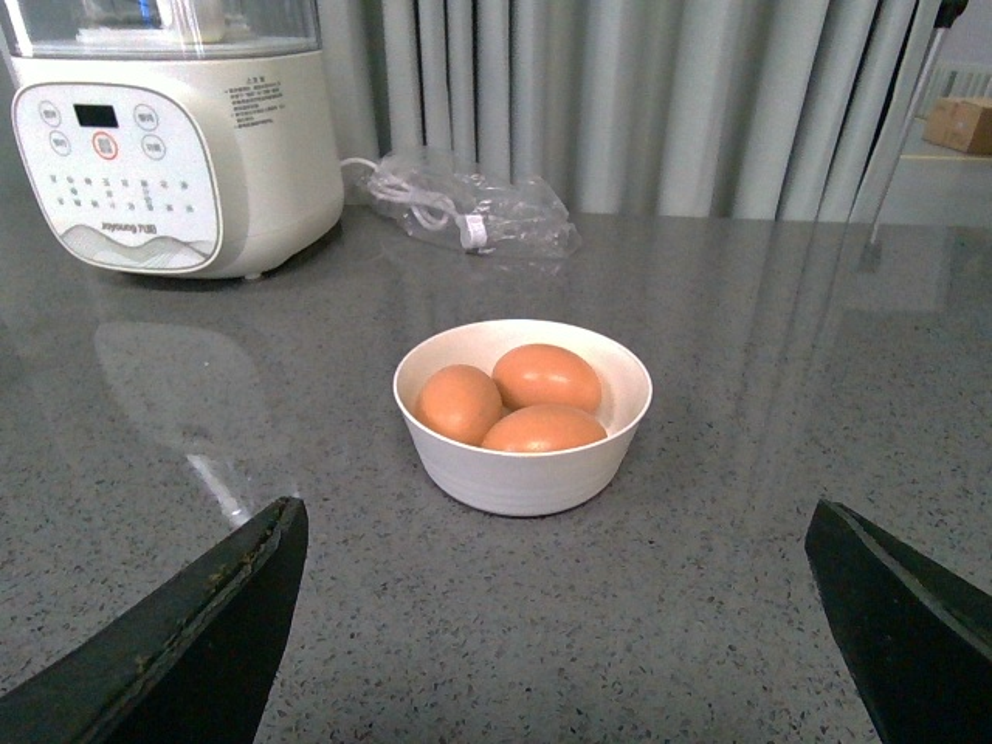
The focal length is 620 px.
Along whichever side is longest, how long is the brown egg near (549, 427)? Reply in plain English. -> Along its longest axis, the brown egg near (549, 427) measures 0.048 metres.
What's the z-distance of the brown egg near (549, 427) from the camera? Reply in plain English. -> The distance between the lens and the brown egg near (549, 427) is 0.258 metres.
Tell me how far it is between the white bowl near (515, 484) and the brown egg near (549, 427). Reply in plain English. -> The white bowl near (515, 484) and the brown egg near (549, 427) are 0.028 metres apart.
